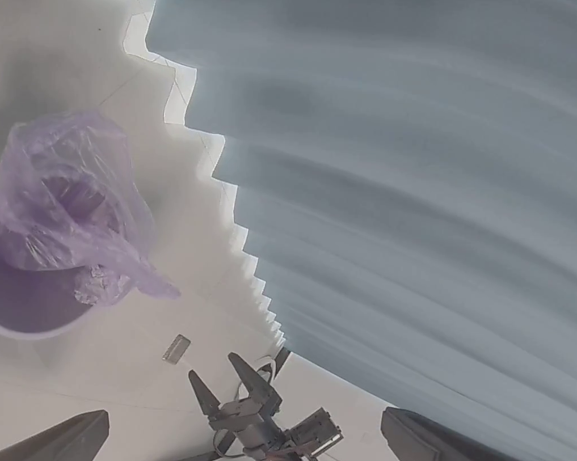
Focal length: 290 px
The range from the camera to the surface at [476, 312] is 69.7 cm.
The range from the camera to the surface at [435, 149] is 46.6 cm.
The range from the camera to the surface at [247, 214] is 95.2 cm.
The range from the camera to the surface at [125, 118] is 55.9 cm.
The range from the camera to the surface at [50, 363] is 52.0 cm.
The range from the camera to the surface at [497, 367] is 81.1 cm.
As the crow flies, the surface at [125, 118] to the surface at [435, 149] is 60.1 cm.
